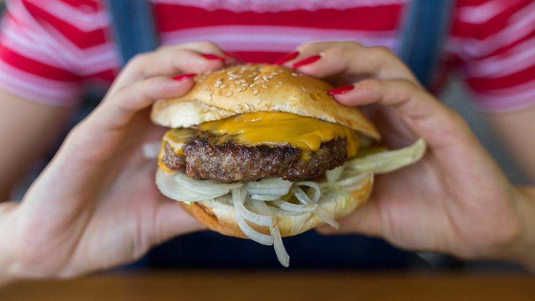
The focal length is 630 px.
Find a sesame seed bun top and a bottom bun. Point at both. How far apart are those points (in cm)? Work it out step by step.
Sesame seed bun top: pixel (256, 98), depth ≈ 30.8 cm
Bottom bun: pixel (285, 220), depth ≈ 31.2 cm
Offset in the image plane ≈ 6.1 cm
Depth offset = 31.2 - 30.8 = 0.4 cm
Total distance = √(offset in the image plane² + depth offset²) = √(6.1² + 0.4²) = 6.1 cm
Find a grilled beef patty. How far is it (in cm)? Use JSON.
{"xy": [250, 160], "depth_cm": 30.8}
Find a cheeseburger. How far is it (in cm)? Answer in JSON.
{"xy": [269, 153], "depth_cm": 30.7}
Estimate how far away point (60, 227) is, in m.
0.34
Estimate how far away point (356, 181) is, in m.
0.34
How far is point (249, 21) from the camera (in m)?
0.40
